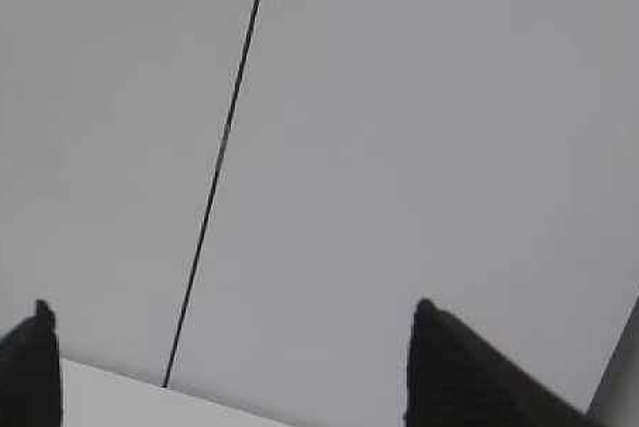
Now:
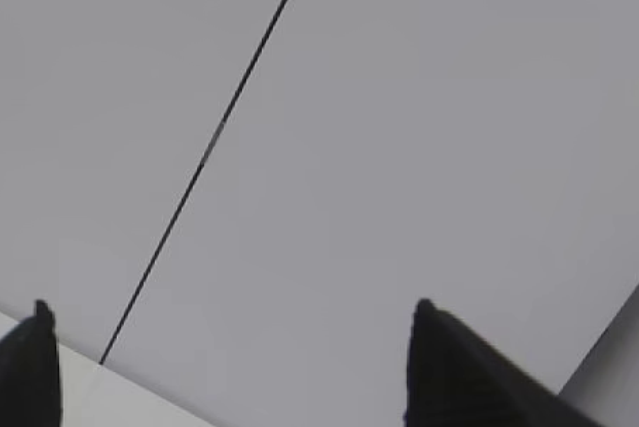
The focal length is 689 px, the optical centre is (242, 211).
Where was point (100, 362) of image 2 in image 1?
[163, 386]
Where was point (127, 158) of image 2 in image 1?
[143, 184]
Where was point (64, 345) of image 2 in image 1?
[125, 378]
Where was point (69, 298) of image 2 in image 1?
[118, 328]
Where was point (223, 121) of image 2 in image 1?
[226, 128]
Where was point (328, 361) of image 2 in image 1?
[384, 339]
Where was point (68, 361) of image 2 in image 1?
[132, 392]
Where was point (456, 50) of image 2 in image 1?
[440, 2]
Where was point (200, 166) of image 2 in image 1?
[215, 176]
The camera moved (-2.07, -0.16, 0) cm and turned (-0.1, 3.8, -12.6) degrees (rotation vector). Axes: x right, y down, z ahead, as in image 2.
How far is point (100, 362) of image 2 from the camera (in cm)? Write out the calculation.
Same point in image 1: (163, 386)
Lens distortion: small
Corrected for the turn = (163, 386) rotated by (0.1, -3.8, 12.6) degrees = (80, 360)
Parallax in x = 80 - 100 = -20 px
Pixels from centre = 80 - 242 = -162 px
Depth = (focal length * move right - pixels from centre * move ahead) / parallax = (689 * (-2.07) - (-162) * 0) / (-20) = (-1426.23 - 0) / (-20) = -1426.23 / (-20) = 71.3 cm
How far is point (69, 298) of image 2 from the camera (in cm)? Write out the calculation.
Same point in image 1: (118, 328)
Lens distortion: small
Corrected for the turn = (118, 328) rotated by (0.1, -3.8, 12.6) degrees = (48, 293)
Parallax in x = 48 - 69 = -21 px
Pixels from centre = 48 - 242 = -194 px
Depth = (focal length * move right - pixels from centre * move ahead) / parallax = (689 * (-2.07) - (-194) * 0) / (-21) = (-1426.23 - 0) / (-21) = -1426.23 / (-21) = 67.9 cm
